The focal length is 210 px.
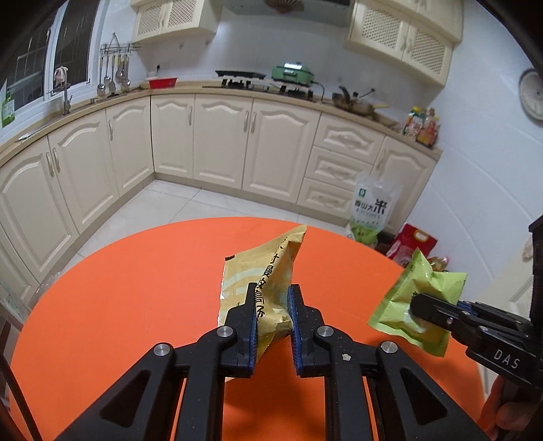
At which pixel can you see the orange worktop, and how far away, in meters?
(135, 288), 0.232 meters

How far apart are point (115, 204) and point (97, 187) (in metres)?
0.230

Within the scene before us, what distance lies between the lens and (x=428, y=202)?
1066mm

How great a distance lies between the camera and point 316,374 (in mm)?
68

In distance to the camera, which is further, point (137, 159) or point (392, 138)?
point (137, 159)

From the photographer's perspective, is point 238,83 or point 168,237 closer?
point 168,237

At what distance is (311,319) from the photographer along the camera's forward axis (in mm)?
91

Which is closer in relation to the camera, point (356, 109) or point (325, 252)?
point (325, 252)

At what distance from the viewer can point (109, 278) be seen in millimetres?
229

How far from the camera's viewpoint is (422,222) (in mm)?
1109

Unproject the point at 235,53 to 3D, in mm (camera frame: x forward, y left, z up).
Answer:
(1178, 289, 1375)

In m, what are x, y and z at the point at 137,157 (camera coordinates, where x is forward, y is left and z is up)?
(1.356, 1.046, 0.611)

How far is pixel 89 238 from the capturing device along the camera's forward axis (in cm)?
105.7

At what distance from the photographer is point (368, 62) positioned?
101.0 centimetres

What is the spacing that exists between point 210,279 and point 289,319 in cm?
19.4

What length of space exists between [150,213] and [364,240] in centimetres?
140.7

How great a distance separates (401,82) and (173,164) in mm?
1693

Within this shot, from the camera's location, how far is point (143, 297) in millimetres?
225
